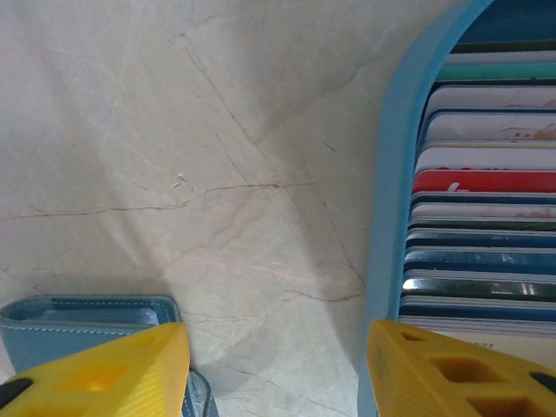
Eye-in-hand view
| pixel 537,100 distance from the credit cards @ 487,218 | 3 cm |
| nearest pick (pixel 36,338, the credit cards @ 487,218) | The credit cards @ 487,218 |
| depth to pixel 474,273 | 10 cm |
| pixel 308,157 z-depth | 12 cm |
| closer: pixel 533,204 or pixel 77,108 | Pixel 533,204 |
| pixel 537,100 observed depth | 9 cm |
